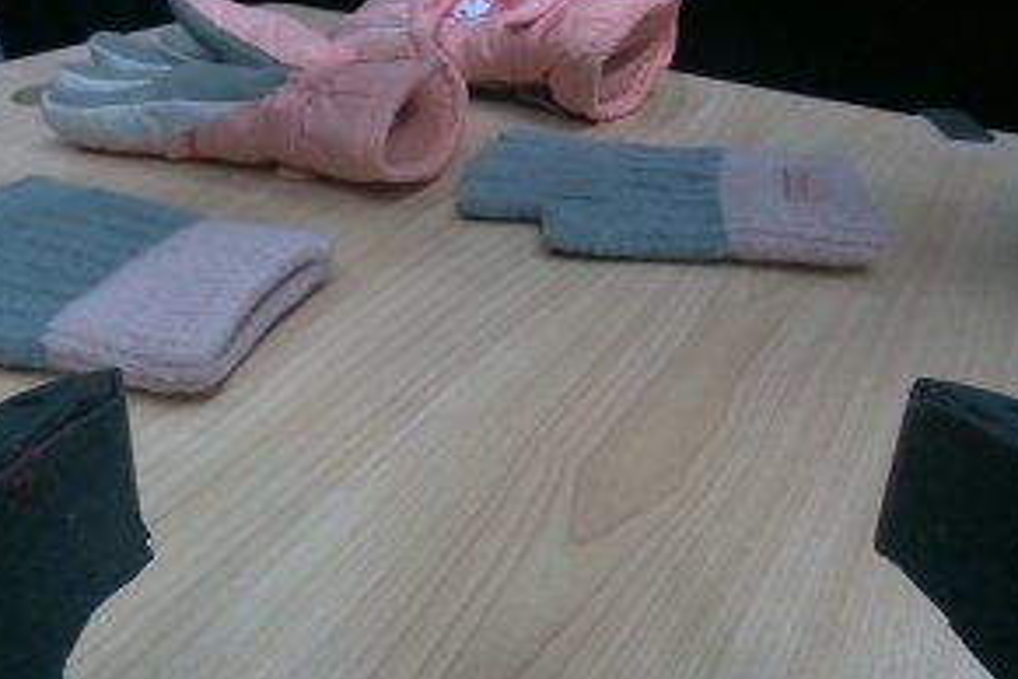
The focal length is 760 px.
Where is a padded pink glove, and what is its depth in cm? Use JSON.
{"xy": [575, 36], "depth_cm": 36.3}
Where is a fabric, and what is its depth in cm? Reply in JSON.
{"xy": [57, 278], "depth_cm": 23.8}
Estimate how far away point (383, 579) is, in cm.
15.9
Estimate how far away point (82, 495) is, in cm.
8.1
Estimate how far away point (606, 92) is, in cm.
38.6
